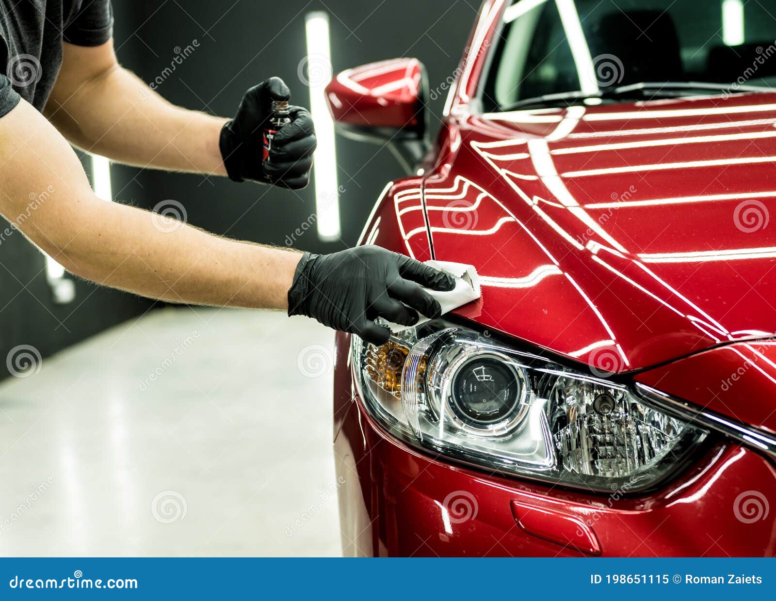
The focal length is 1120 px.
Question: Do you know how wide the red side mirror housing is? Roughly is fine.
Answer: Approx. 0.2 meters

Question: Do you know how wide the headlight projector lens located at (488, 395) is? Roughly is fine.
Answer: Approx. 0.1 meters

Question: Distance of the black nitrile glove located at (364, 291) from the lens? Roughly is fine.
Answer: Approx. 1.5 meters

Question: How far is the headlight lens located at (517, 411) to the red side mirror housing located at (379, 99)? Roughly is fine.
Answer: Approx. 1.1 meters

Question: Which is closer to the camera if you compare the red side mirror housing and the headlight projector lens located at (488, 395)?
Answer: The headlight projector lens

